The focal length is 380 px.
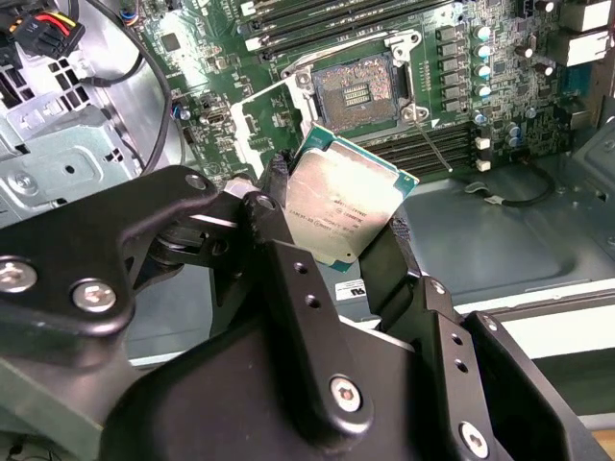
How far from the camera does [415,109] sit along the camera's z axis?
0.957 feet

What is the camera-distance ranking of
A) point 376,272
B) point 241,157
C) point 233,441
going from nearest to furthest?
1. point 233,441
2. point 376,272
3. point 241,157

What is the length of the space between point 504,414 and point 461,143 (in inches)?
10.05

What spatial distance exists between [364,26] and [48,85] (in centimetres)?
22.4

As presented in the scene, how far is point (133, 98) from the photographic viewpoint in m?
0.31

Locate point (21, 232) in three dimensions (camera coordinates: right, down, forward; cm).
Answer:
(-5.0, 0.1, 6.6)

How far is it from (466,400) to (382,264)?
0.07m

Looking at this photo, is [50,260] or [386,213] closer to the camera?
[50,260]

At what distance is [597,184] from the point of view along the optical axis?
242 mm

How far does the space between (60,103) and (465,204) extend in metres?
0.31

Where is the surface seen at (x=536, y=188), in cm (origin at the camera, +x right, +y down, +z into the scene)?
(17.7, -3.1, 28.9)

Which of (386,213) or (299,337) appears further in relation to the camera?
(386,213)

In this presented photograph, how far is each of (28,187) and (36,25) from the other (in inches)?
4.21

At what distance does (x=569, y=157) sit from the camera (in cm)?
27.0

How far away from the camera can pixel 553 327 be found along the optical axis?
215 millimetres

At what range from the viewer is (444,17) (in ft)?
0.85

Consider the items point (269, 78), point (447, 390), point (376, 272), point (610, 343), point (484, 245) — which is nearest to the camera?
point (447, 390)

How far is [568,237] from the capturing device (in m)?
0.24

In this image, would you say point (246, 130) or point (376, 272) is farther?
point (246, 130)

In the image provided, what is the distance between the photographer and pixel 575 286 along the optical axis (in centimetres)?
20.2

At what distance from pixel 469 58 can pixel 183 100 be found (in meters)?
0.22

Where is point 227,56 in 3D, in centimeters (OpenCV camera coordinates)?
(-5.8, -12.6, 27.7)

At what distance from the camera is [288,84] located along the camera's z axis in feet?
0.90
